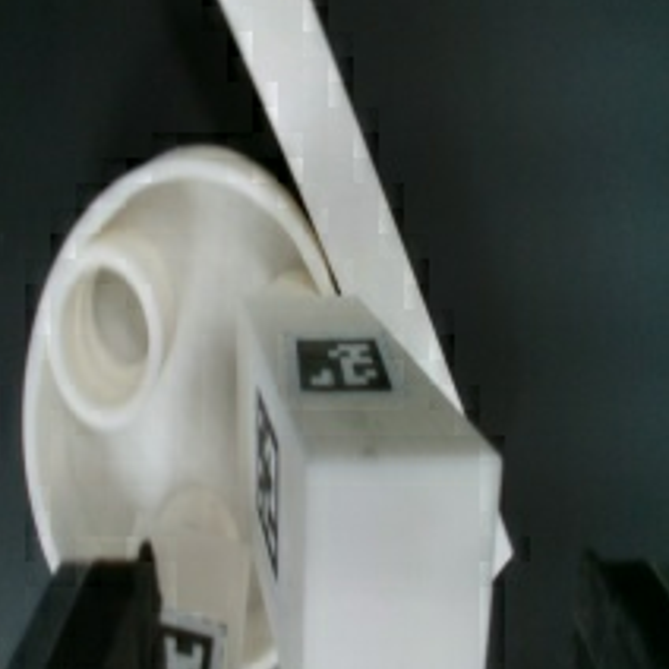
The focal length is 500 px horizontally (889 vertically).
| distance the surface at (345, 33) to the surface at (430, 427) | 4.0 inches. |
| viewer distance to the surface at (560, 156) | 7.3 inches. |
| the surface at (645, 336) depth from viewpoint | 7.8 inches. |
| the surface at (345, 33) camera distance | 6.6 inches. |
